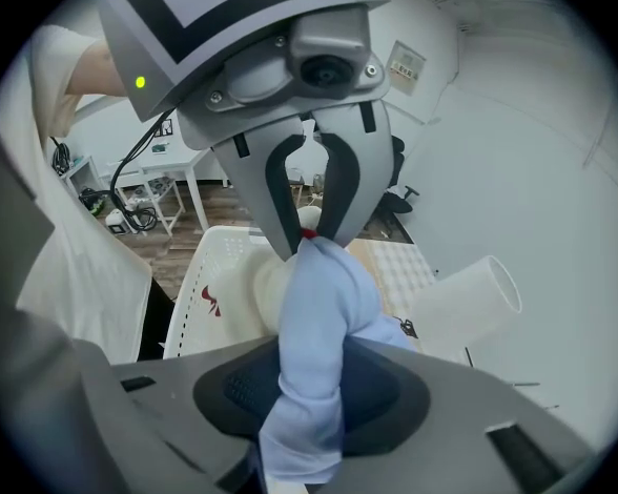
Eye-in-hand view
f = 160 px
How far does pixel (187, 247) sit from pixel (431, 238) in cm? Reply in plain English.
Estimated: 258 centimeters.
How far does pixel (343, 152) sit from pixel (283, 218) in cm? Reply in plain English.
Estimated: 5 centimeters.
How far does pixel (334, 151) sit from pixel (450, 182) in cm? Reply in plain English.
Estimated: 203 centimeters.
